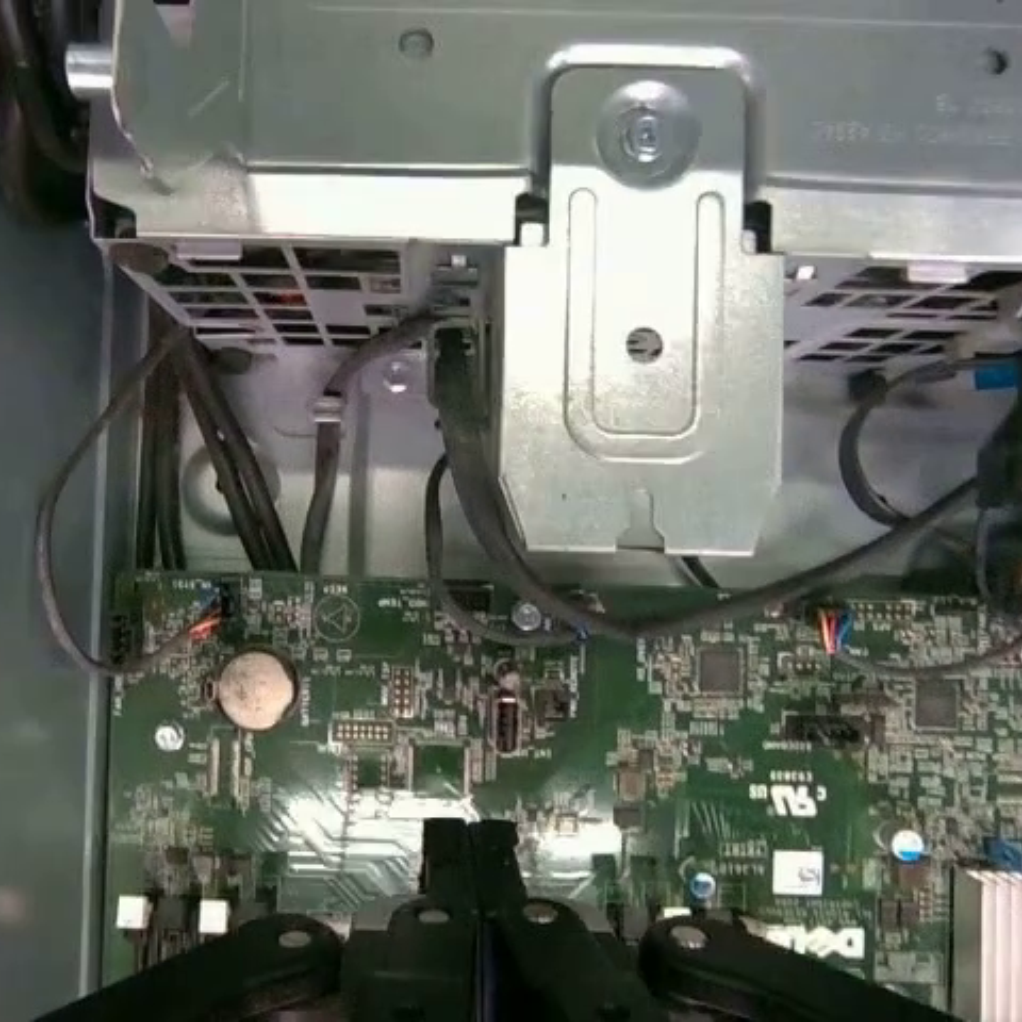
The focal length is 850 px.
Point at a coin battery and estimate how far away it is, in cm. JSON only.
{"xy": [258, 686], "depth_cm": 21.9}
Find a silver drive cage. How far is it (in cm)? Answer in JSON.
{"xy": [644, 322], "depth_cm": 14.4}
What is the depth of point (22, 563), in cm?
17.7
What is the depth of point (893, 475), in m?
0.238
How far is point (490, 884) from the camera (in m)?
0.121
